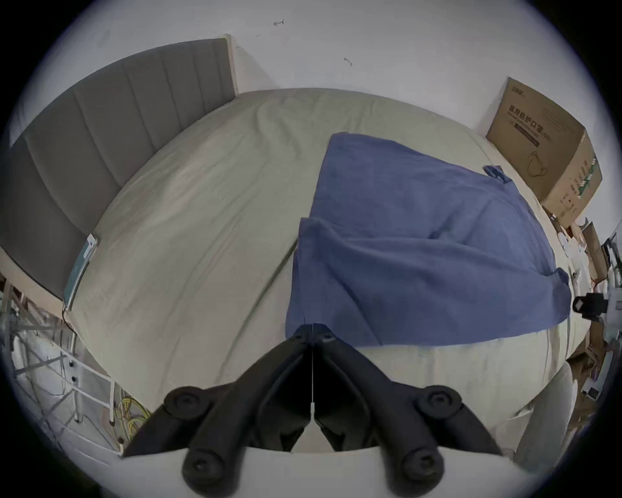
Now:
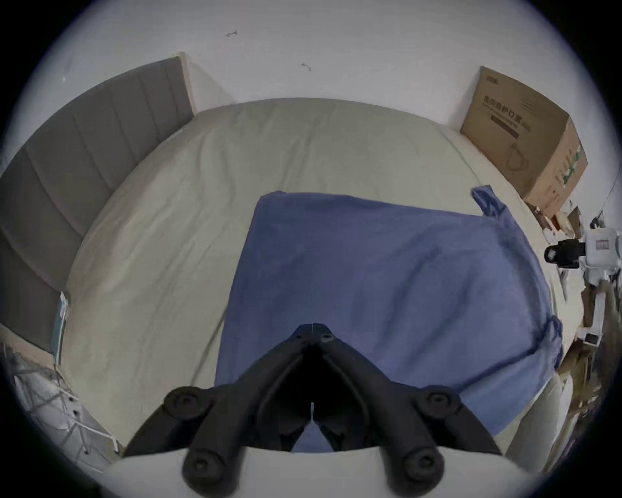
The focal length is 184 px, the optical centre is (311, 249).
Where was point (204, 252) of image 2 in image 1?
[275, 191]
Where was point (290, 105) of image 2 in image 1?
[333, 94]
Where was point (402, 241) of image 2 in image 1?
[445, 207]
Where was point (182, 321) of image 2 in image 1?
[250, 247]
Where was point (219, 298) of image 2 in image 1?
[294, 226]
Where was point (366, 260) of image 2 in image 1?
[420, 214]
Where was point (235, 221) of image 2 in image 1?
[305, 171]
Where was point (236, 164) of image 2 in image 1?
[296, 132]
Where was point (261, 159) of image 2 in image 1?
[319, 130]
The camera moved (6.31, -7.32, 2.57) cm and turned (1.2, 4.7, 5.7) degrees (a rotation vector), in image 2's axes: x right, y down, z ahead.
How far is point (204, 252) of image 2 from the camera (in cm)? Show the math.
Same point in image 1: (275, 191)
Lens distortion: too large to triangulate
Depth by eye ~ 21.5 cm
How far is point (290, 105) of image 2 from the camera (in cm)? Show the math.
Same point in image 1: (333, 94)
Lens distortion: too large to triangulate
Depth by eye ~ 59.1 cm
